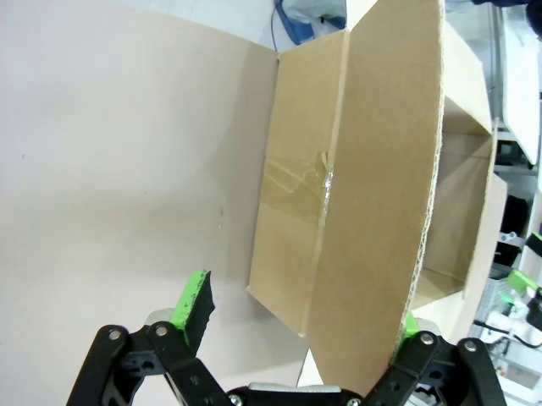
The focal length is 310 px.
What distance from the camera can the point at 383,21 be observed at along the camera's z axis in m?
0.147

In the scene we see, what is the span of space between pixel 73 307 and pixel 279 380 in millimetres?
282

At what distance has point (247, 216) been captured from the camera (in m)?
0.314

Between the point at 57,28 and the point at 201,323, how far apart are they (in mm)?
265

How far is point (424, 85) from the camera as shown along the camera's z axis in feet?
0.376

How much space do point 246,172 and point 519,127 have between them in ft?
3.288

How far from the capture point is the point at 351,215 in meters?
0.183

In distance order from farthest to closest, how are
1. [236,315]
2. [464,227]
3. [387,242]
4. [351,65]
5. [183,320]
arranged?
[464,227] > [236,315] > [351,65] > [387,242] > [183,320]

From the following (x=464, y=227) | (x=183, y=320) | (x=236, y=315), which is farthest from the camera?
(x=464, y=227)

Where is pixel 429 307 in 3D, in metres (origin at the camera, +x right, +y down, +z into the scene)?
(0.203, 0.128, 0.344)

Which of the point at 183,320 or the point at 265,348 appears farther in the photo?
the point at 265,348

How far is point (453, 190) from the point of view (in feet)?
1.485

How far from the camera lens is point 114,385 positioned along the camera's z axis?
82mm

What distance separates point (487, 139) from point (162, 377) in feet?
1.849

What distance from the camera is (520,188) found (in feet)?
6.931

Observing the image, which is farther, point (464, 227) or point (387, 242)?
point (464, 227)

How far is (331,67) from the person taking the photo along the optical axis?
22.6 cm

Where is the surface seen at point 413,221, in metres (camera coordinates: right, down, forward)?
(0.062, 0.006, 0.123)

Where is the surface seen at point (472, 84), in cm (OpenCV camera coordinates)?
(29.7, -18.3, 36.0)

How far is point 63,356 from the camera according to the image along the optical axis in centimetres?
23.2

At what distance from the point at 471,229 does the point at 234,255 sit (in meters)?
0.361

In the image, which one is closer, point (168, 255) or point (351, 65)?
point (351, 65)

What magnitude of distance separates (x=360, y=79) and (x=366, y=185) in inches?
2.92
